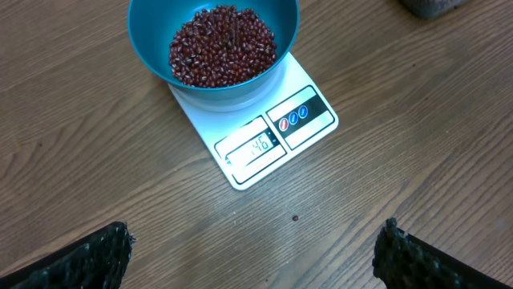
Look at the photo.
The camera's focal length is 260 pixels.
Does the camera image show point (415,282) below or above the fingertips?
below

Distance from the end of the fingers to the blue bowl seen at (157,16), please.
about 10.9 in

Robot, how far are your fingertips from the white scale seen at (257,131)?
about 8.6 in

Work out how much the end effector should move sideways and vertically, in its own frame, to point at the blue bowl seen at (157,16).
4.3 in left; 2.9 in up

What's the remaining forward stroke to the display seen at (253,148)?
about 7.9 in

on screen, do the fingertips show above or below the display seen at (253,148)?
below

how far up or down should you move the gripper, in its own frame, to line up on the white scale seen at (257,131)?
1.9 in down

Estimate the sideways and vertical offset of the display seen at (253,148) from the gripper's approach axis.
0.2 in left; 2.6 in down

